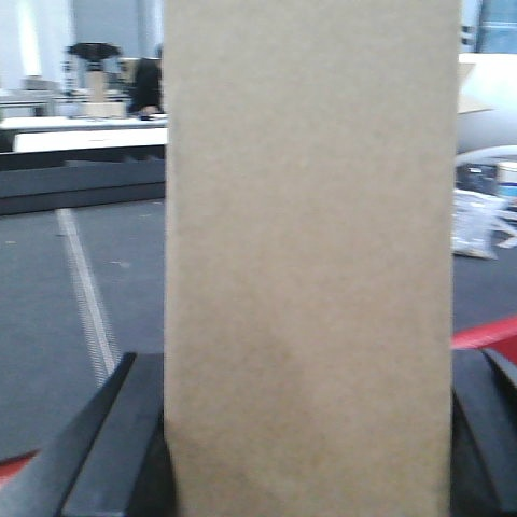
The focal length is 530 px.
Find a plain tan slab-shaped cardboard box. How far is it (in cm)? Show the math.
Pixel: (312, 144)
Edge pixels: (168, 258), (449, 258)
Apparent size = 449 − 168 = 281 px
Actual size ≈ 4.9 cm
Depth = focal length × actual size / apparent size = 530 × 4.9 / 281 = 9.2 cm
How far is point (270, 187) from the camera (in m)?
0.092
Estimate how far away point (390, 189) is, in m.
0.091
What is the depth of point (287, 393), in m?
0.092
